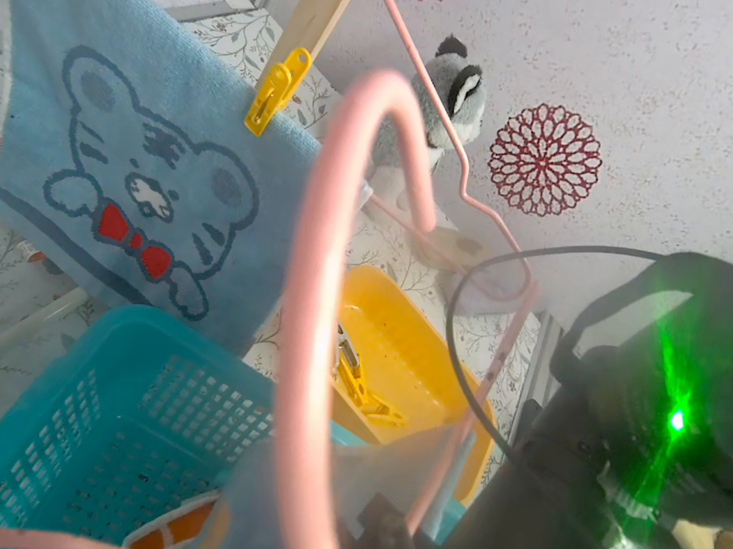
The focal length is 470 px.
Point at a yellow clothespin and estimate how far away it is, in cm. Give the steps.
Position in the image: (285, 78)
Opposite edges: (248, 128), (305, 50)
Size in pixels = √((305 - 248)² + (128 - 50)²) = 97 px
Actual size ≈ 5.5 cm
Distance = focal length · actual size / size in pixels = 470 · 5.5 / 97 = 26.6 cm
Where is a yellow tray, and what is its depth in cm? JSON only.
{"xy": [401, 347], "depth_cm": 58.3}
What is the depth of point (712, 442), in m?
0.122
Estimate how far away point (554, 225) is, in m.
0.787
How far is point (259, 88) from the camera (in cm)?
29.0
